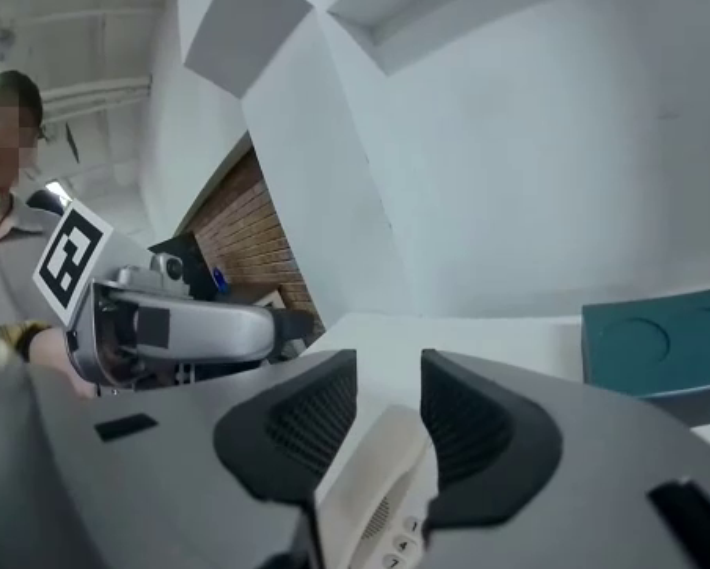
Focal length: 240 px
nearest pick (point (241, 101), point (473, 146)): point (473, 146)
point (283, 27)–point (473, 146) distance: 518 millimeters
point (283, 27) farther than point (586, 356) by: 139 millimeters
